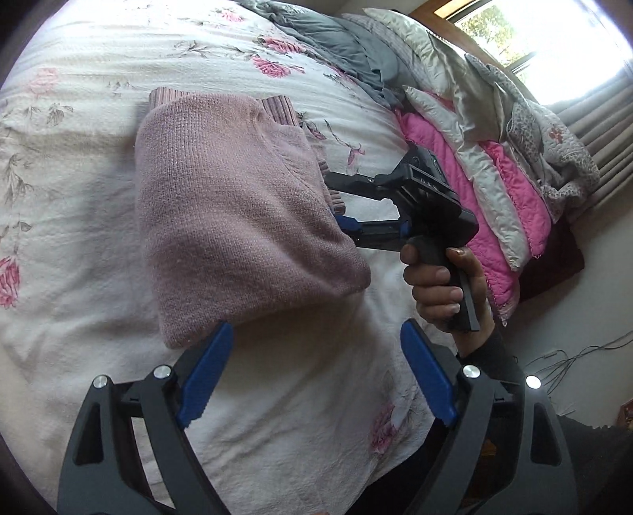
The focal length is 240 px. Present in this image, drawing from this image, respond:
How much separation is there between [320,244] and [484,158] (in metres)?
0.67

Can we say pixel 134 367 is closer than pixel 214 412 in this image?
Yes

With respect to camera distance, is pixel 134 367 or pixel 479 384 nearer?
pixel 479 384

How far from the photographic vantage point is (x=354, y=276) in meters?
0.25

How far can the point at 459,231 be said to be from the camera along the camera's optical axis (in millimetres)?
226

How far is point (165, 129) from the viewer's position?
14.4 cm

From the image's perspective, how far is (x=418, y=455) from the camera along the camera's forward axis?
32.0 cm

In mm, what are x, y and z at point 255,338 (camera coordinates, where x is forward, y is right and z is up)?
(203, -55, -68)

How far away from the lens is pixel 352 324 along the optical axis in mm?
277

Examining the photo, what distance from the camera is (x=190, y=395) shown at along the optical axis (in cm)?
7.0

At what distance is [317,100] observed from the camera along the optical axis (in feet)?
1.28

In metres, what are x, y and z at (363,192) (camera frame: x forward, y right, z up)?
(0.208, 0.040, 0.061)

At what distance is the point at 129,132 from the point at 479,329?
43.9 cm

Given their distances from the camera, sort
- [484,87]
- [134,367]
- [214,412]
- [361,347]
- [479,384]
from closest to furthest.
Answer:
[479,384] < [134,367] < [214,412] < [361,347] < [484,87]

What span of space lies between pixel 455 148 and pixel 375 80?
1.130ft

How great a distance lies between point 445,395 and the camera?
7.3 cm

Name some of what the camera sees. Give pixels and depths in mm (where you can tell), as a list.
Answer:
- floral bedspread [79, 246]
- folded pink sweater [237, 214]: 165 mm

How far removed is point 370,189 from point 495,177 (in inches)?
23.68
